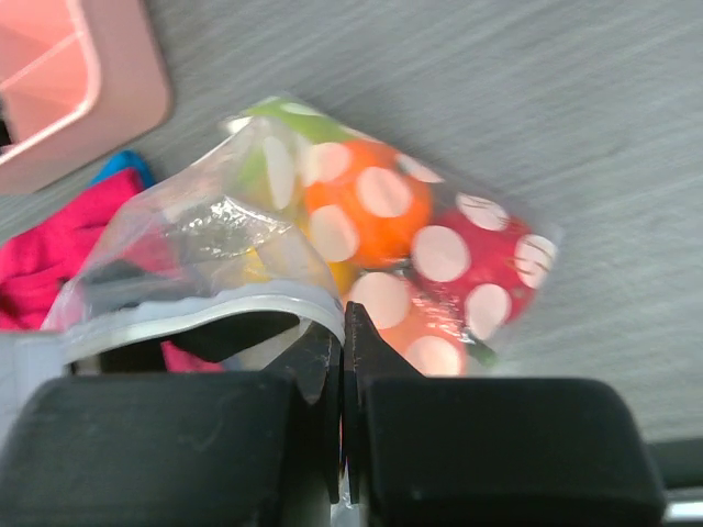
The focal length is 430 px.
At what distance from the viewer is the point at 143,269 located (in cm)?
18.1

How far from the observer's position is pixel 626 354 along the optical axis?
0.27 metres

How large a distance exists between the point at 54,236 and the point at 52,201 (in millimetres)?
62

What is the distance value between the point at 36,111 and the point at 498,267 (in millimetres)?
392

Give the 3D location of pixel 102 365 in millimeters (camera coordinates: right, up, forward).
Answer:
(-89, -36, 152)

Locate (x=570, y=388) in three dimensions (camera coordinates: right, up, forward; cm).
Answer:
(1.8, -1.0, 3.5)

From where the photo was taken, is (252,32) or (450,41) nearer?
(450,41)

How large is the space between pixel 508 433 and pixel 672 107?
0.976 feet

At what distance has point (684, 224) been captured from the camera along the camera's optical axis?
0.25 meters

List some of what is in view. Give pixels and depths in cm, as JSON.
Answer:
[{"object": "fake food", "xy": [374, 209], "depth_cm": 22.6}, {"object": "zip-top bag", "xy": [439, 253], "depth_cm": 22.8}, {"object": "red cloth", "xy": [33, 275], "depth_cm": 39.9}]

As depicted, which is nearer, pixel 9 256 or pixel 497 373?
pixel 497 373

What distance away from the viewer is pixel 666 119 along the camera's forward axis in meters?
0.25

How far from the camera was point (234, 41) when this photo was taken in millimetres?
341

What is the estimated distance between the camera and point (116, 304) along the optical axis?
166 mm

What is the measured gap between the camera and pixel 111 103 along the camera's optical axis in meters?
0.31

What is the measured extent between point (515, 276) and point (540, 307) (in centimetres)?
6.9

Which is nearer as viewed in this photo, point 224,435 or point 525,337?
point 224,435

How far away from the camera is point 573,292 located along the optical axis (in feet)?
0.91
